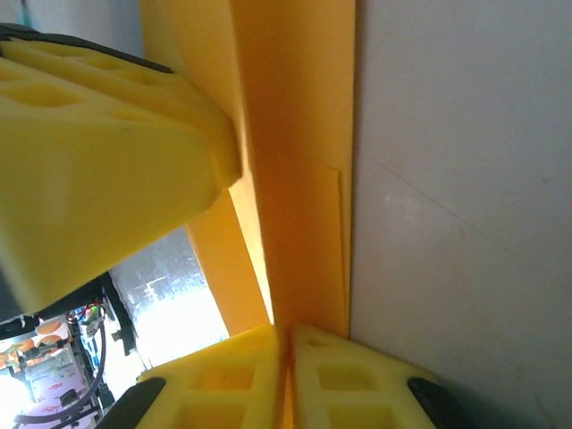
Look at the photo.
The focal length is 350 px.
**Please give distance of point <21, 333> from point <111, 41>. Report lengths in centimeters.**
~31.6 cm

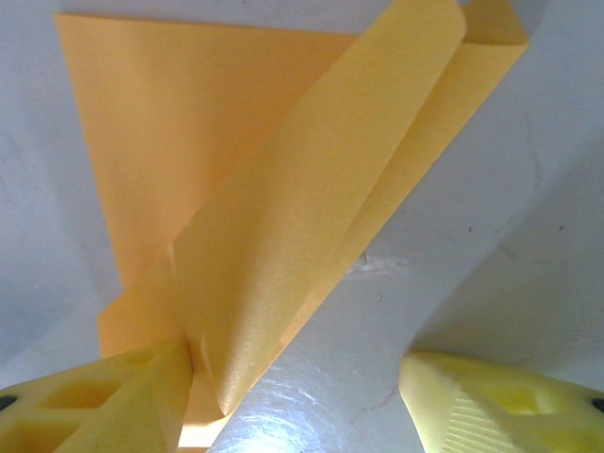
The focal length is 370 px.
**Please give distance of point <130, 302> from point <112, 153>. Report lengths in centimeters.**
~4.1 cm

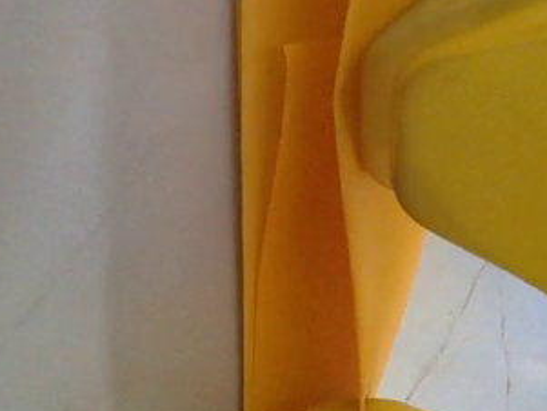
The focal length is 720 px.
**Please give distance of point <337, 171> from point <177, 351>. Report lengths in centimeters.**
~2.6 cm

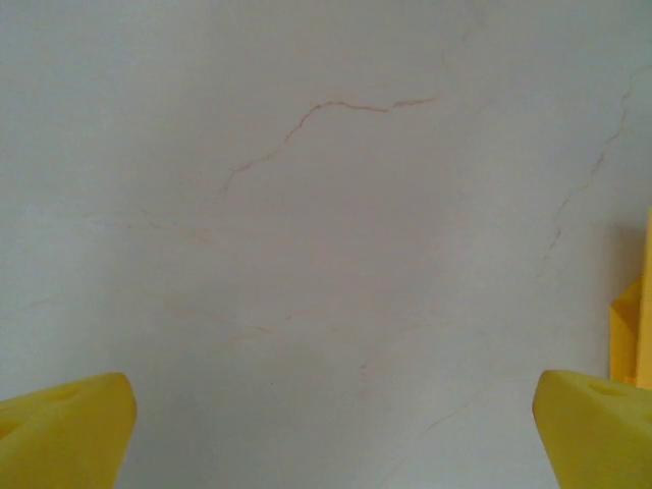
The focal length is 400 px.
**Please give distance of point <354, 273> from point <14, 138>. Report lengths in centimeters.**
~15.4 cm

